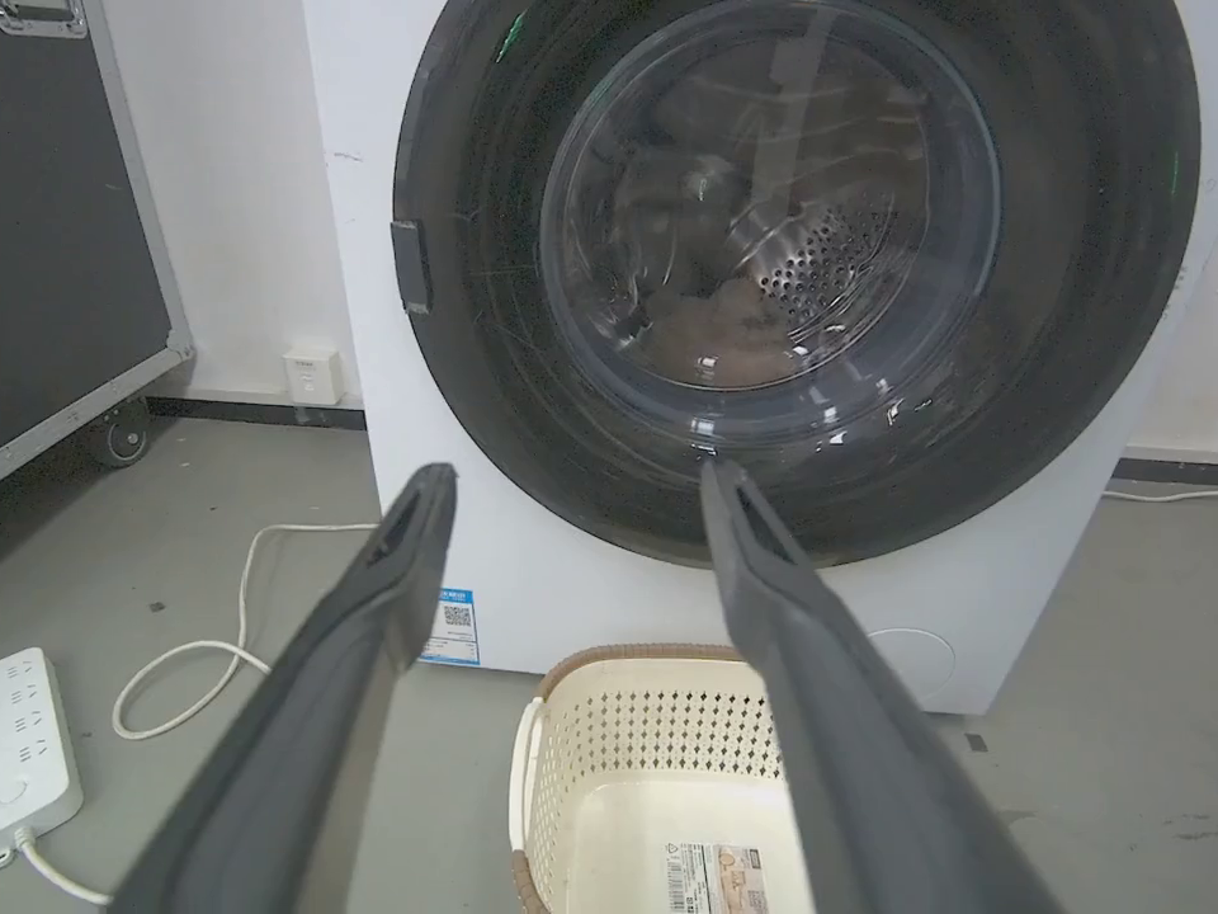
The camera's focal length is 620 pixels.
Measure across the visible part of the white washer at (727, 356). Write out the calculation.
Actual size ≈ 60.1 cm
Edge pixels: (359, 356), (1162, 356)
Size in the image = 1162 - 359 = 803 px
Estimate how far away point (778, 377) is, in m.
0.514
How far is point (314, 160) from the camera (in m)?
0.974
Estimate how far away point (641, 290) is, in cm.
49.6
